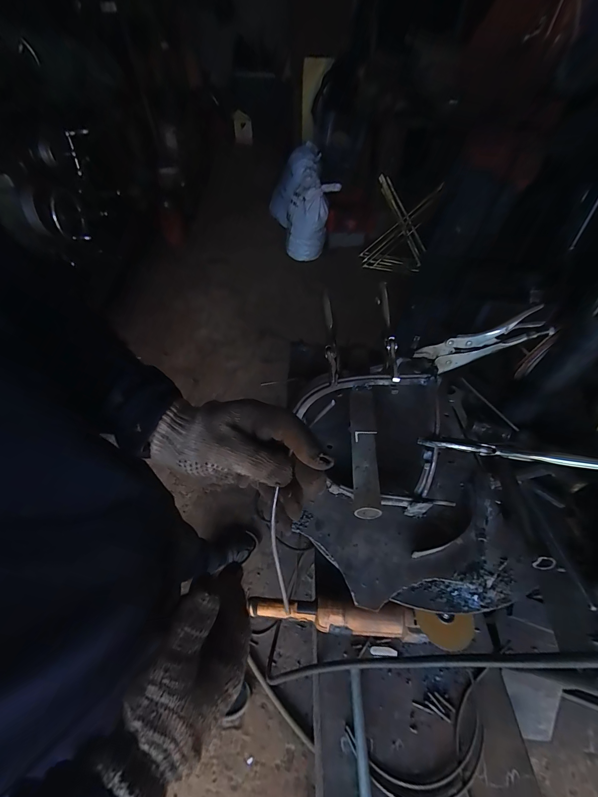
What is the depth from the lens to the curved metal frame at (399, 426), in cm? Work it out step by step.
Opposite edges: (293, 411), (439, 411)
Actual size across the line of sight ≈ 18.8 cm
Size in the image = 439 - 293 = 146 px
Focal length ≈ 330 px
Depth = focal length * actual size / size in the image = 330 * 18.8 / 146 = 42.5 cm
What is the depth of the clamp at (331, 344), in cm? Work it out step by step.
Opposite edges: (324, 292), (335, 383)
Actual size across the line of sight ≈ 12.9 cm
Size in the image = sqrt((335 - 324)^2 + (383 - 292)^2) = 92 px
Depth = focal length * actual size / size in the image = 330 * 12.9 / 92 = 46.3 cm
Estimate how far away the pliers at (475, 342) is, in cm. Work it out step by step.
Opposite edges: (413, 357), (543, 308)
Actual size across the line of sight ≈ 18.6 cm
Size in the image = sqrt((543 - 413)^2 + (357 - 308)^2) = 139 px
Depth = focal length * actual size / size in the image = 330 * 18.6 / 139 = 44.2 cm
